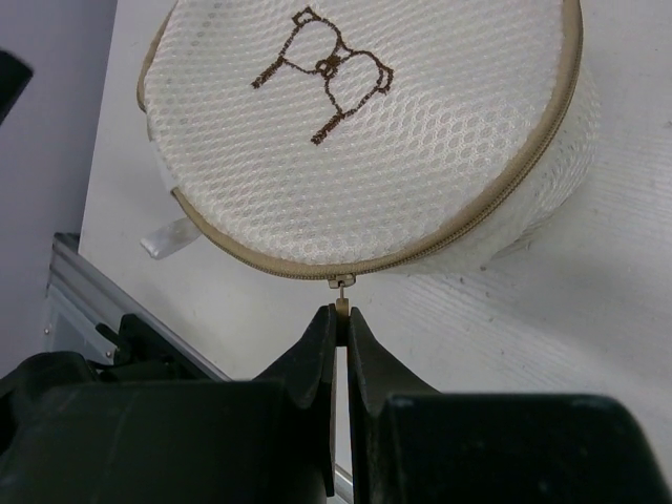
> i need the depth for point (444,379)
approximately 27.0 cm
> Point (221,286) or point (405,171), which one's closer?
point (405,171)
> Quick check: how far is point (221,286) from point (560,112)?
approximately 32.2 cm
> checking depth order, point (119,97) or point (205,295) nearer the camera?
point (205,295)
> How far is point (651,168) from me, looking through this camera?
approximately 20.6 cm
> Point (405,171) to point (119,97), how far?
approximately 45.8 cm
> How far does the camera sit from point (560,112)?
approximately 12.8 cm
